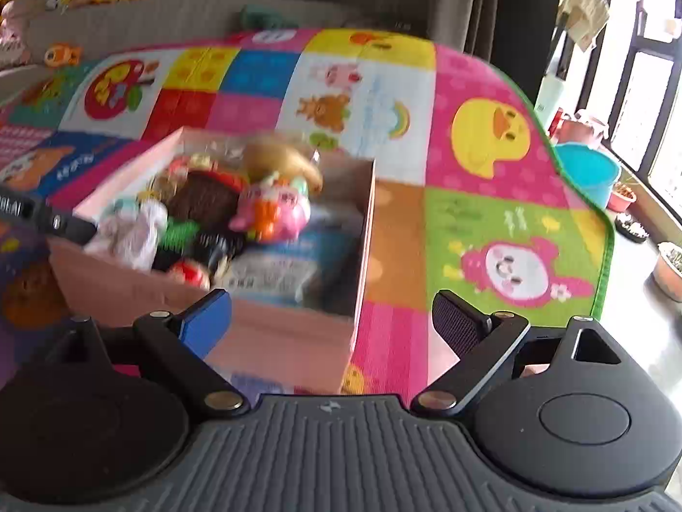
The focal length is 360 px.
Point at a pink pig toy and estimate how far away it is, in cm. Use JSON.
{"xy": [275, 212], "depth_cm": 23.0}
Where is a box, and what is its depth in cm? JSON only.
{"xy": [288, 346], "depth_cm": 17.4}
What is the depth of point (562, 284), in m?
0.294
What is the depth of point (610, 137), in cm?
233.0
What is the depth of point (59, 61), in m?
1.180
